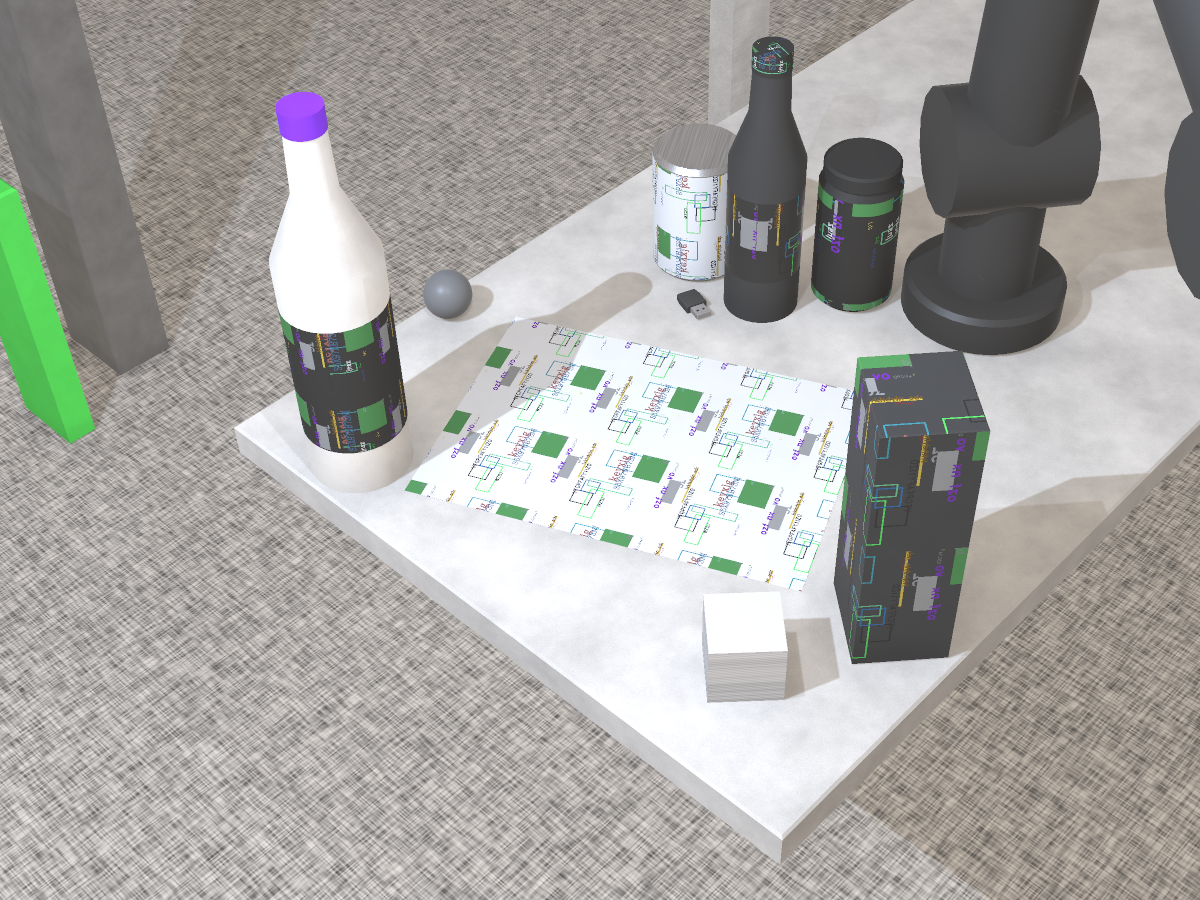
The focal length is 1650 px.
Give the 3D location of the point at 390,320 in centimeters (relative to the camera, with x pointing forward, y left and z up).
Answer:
(112.3, 14.3, 8.8)

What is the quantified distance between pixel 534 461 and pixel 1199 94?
0.552m

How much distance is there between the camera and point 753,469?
3.937 feet

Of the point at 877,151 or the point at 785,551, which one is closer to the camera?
the point at 785,551

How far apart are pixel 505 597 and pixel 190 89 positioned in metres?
2.283

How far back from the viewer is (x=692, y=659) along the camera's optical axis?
1075mm

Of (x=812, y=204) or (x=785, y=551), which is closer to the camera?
(x=785, y=551)

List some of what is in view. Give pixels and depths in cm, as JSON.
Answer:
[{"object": "bottle", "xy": [765, 193], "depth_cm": 123.5}, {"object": "ball", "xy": [447, 294], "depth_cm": 130.7}]

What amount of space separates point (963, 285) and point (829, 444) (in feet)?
0.581

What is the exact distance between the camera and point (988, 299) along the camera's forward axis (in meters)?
1.276

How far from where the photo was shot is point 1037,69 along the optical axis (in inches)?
44.17

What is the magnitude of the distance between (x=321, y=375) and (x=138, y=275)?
1455mm

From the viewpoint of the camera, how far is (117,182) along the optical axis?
7.733ft

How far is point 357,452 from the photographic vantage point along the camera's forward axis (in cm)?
116.6

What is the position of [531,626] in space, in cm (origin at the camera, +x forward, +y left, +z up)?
(109.9, 4.6, -11.8)

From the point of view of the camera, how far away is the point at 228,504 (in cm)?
232.9

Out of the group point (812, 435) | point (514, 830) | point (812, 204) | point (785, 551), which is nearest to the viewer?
point (785, 551)

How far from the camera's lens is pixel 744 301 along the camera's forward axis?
131.1 centimetres
